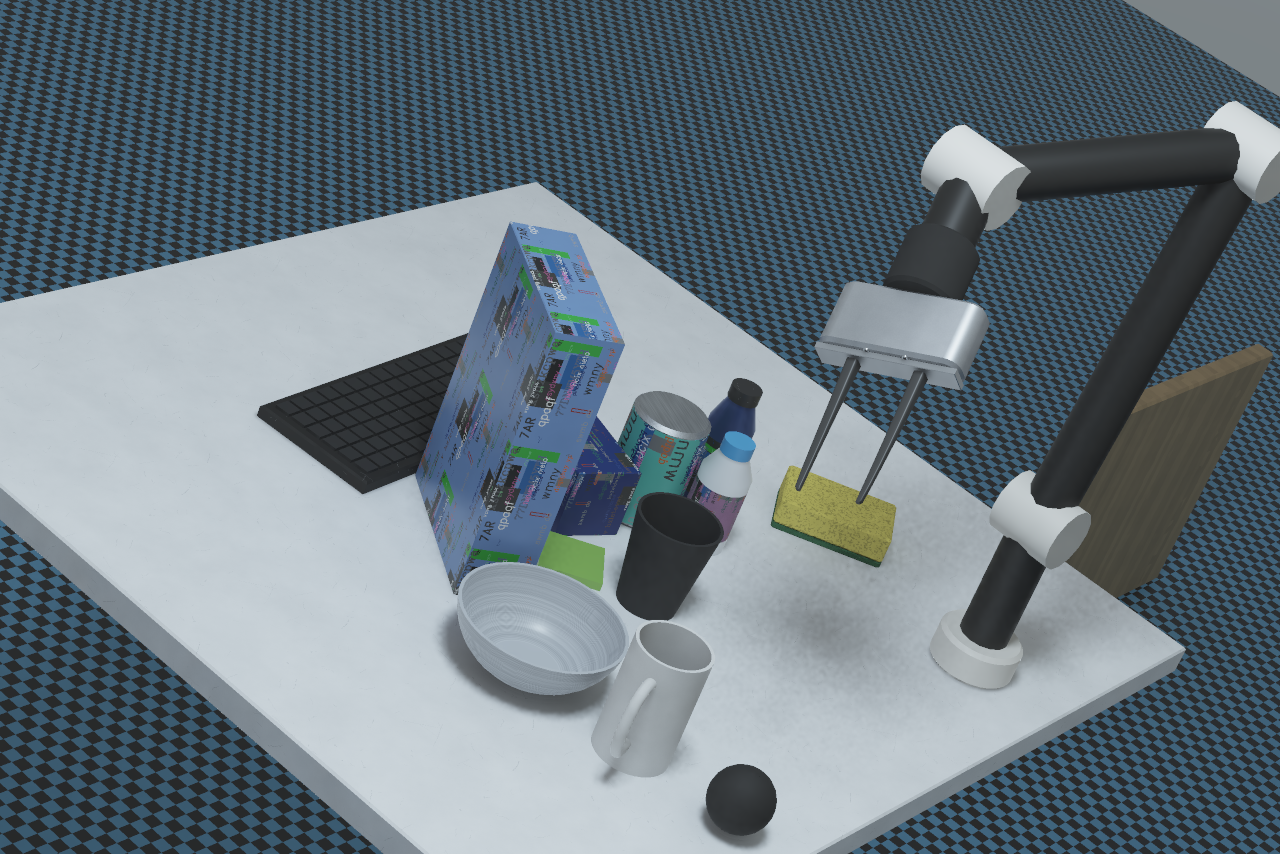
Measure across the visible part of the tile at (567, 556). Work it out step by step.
Actual size ≈ 5.5 cm
Edges: (544, 547), (603, 570)
Apparent size = √((603 - 544)² + (570 - 547)²) = 63 px
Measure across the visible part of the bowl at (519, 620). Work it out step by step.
Actual size ≈ 14.4 cm
Edges: (459, 590), (614, 668)
Apparent size = √((614 - 459)² + (668 - 590)²) = 174 px
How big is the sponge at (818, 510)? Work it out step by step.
Actual size ≈ 11.5 cm
Edges: (777, 494), (891, 538)
Apparent size = √((891 - 777)² + (538 - 494)²) = 122 px
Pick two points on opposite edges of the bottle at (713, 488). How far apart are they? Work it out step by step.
Actual size ≈ 4.9 cm
Edges: (694, 480), (743, 501)
Apparent size = √((743 - 694)² + (501 - 480)²) = 53 px
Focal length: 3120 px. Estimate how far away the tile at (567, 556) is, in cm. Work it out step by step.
Depth = focal length · actual size / apparent size = 3120 · 5.5 / 63 = 272.4 cm
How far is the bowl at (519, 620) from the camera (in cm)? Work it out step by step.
Depth = focal length · actual size / apparent size = 3120 · 14.4 / 174 = 258.2 cm
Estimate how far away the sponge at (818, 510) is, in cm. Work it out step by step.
Depth = focal length · actual size / apparent size = 3120 · 11.5 / 122 = 294.1 cm
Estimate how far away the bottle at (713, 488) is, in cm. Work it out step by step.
Depth = focal length · actual size / apparent size = 3120 · 4.9 / 53 = 288.5 cm
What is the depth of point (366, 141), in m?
5.371
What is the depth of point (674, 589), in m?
2.693
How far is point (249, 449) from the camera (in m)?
2.722
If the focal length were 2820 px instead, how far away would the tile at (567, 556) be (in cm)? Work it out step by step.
Depth = focal length · actual size / apparent size = 2820 · 5.5 / 63 = 246.2 cm
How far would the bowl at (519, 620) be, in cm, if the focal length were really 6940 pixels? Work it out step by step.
Depth = focal length · actual size / apparent size = 6940 · 14.4 / 174 = 574.3 cm
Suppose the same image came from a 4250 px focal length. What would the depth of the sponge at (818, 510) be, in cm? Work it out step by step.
Depth = focal length · actual size / apparent size = 4250 · 11.5 / 122 = 400.6 cm
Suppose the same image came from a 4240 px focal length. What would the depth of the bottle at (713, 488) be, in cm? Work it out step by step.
Depth = focal length · actual size / apparent size = 4240 · 4.9 / 53 = 392.0 cm
